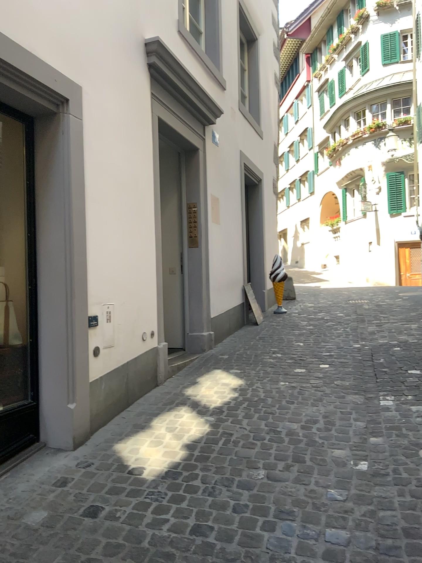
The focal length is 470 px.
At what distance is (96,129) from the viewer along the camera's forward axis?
325 centimetres

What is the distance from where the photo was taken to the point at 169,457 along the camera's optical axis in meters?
2.67

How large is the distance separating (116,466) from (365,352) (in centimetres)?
305

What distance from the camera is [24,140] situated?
10.4ft

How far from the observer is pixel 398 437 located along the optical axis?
9.20ft

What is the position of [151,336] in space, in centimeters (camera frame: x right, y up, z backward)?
(-52, -49, -408)

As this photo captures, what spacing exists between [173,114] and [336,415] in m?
3.20

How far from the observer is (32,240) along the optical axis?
3045 mm

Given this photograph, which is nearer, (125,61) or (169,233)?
(125,61)

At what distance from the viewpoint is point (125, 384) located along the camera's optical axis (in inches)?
139

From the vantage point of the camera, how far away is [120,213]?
3.54m

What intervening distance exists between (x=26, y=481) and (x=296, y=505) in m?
1.40

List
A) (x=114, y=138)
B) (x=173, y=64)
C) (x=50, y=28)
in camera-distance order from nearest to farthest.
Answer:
(x=50, y=28), (x=114, y=138), (x=173, y=64)

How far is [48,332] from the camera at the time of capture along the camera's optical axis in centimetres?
289

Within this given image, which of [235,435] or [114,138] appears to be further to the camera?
[114,138]

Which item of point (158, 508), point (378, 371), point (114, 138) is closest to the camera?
point (158, 508)

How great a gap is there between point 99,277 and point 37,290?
425mm

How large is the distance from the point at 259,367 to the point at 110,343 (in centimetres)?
166

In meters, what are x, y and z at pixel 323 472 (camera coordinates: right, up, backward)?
(0.58, -1.00, -2.44)

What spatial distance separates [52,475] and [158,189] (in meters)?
2.64

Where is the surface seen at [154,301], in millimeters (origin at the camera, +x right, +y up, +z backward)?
(-512, -189, -4141)

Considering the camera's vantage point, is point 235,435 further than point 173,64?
No

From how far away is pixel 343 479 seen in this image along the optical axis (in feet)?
7.79
